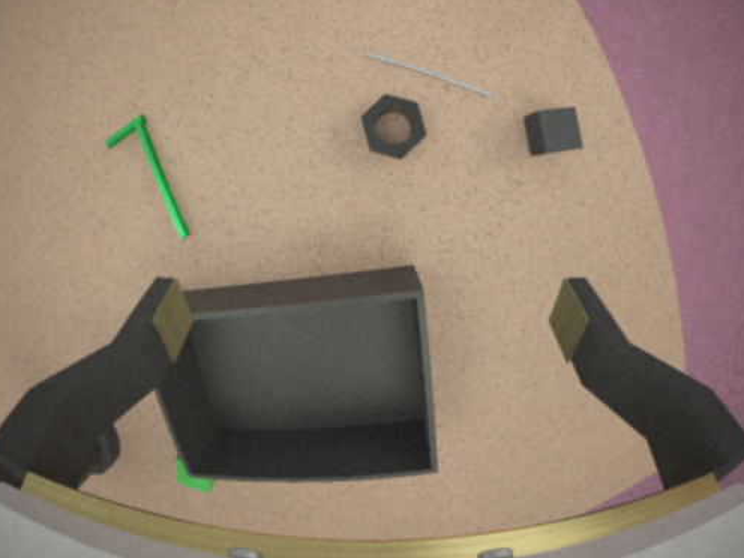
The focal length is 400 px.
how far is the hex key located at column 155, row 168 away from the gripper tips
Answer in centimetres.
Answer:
It measures 19.0 cm.
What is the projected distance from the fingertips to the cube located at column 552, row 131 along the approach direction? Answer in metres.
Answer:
Close to 0.118 m.
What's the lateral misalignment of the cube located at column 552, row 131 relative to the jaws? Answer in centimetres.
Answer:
Just about 10.0 cm right.
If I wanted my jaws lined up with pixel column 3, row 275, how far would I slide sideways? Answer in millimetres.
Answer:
Something like 327 mm left.
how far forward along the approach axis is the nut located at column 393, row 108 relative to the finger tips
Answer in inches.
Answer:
Looks like 5.3 in.
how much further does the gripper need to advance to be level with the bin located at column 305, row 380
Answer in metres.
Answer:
Around 0.075 m to go.
